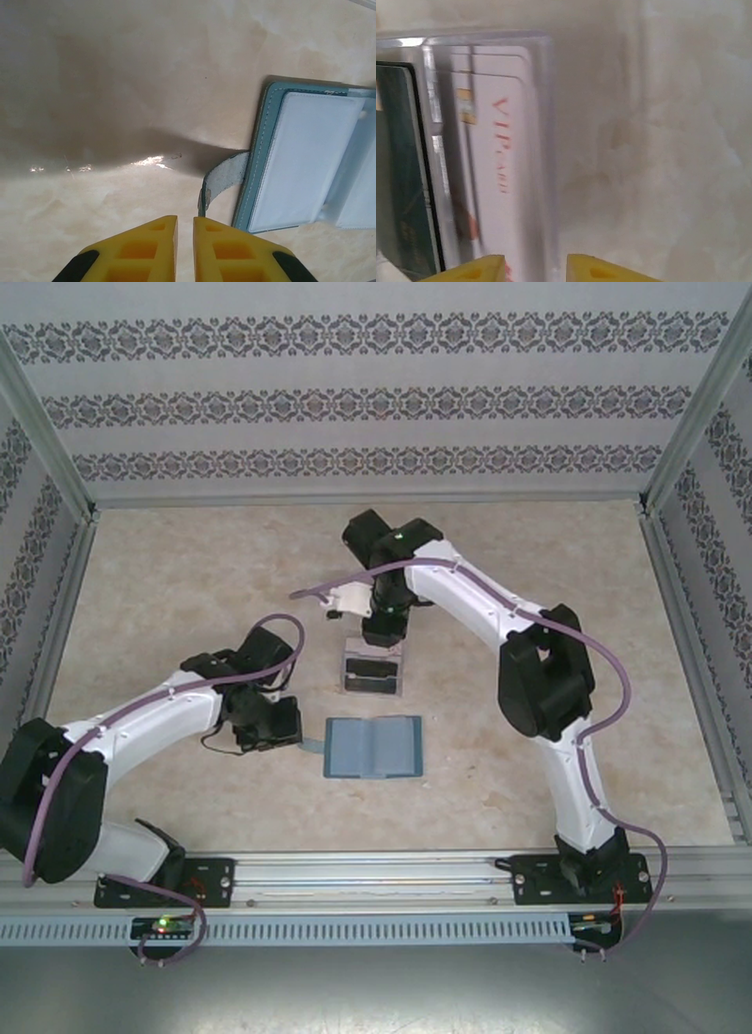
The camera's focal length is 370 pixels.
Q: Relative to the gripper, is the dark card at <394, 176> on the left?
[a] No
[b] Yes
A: b
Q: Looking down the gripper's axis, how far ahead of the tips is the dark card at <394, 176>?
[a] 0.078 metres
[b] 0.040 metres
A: b
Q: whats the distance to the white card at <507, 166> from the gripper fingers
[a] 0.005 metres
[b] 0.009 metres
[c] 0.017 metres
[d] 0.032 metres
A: d
